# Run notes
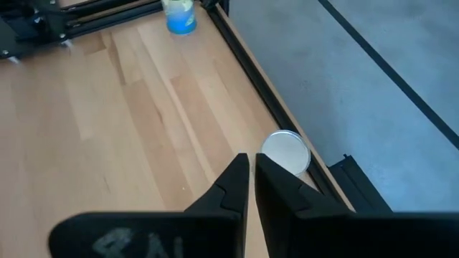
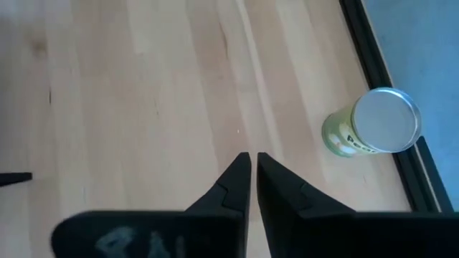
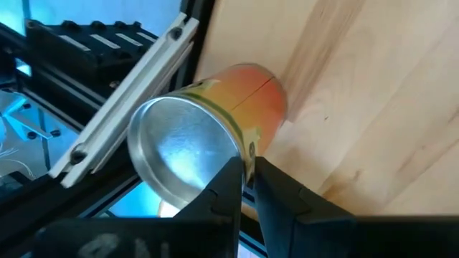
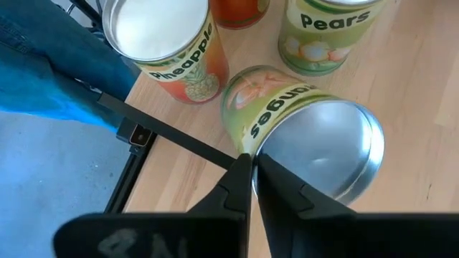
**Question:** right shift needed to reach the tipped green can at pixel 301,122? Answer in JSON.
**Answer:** {"value": true}

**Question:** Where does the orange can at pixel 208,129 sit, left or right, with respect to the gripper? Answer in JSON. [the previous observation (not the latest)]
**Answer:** {"value": "left"}

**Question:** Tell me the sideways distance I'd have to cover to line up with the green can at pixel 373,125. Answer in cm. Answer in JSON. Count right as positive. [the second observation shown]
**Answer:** {"right_cm": 14}

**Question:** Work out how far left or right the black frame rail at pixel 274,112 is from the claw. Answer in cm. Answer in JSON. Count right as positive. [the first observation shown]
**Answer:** {"right_cm": 7}

